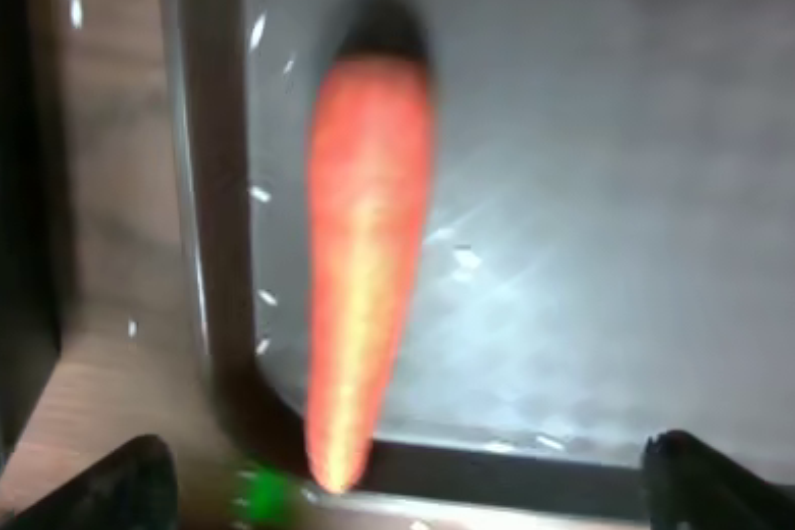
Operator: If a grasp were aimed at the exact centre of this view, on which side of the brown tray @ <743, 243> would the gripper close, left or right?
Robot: Left
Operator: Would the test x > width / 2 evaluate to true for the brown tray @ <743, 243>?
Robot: Yes
